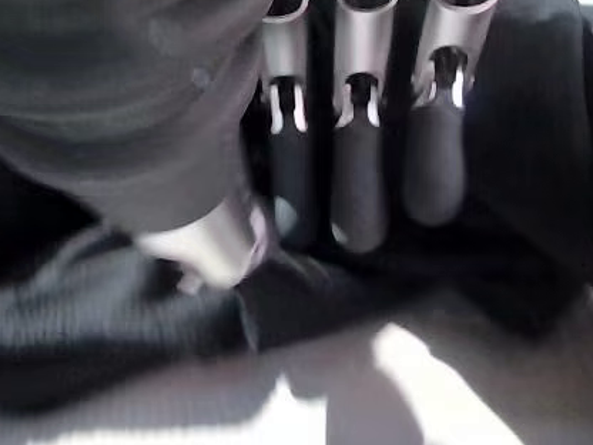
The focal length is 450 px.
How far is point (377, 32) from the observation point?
0.098 meters

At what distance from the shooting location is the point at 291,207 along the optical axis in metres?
0.110

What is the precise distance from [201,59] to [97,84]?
0.046 feet

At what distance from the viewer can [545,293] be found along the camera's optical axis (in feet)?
0.394

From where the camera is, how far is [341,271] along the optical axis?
0.394 ft

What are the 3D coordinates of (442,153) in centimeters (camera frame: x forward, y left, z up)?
(10.1, -3.3, 1.5)

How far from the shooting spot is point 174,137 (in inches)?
2.57

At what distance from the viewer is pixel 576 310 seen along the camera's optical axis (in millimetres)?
121

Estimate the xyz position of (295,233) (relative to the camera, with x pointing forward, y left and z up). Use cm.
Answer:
(11.0, 0.0, -0.3)

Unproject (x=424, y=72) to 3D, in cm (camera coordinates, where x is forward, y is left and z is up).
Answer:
(10.1, -2.8, 3.4)

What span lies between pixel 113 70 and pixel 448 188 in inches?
3.00

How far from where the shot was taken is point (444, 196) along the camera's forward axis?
103 millimetres

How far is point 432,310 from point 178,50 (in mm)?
98

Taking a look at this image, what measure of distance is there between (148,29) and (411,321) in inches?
3.91

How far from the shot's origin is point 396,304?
124 mm

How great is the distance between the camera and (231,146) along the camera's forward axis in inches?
3.10
